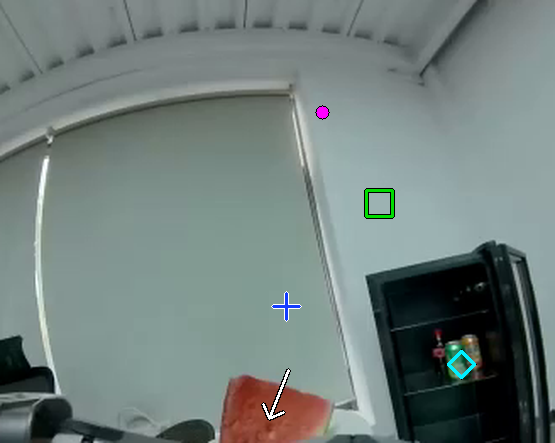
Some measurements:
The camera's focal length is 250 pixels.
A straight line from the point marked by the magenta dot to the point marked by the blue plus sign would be 1.17 metres long.
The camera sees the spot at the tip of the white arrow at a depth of 0.13 metres.
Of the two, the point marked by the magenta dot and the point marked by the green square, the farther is the point marked by the magenta dot.
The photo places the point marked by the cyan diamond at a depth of 0.53 metres.
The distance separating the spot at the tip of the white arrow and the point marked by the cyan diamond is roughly 0.72 metres.
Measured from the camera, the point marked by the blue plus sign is 1.31 metres away.
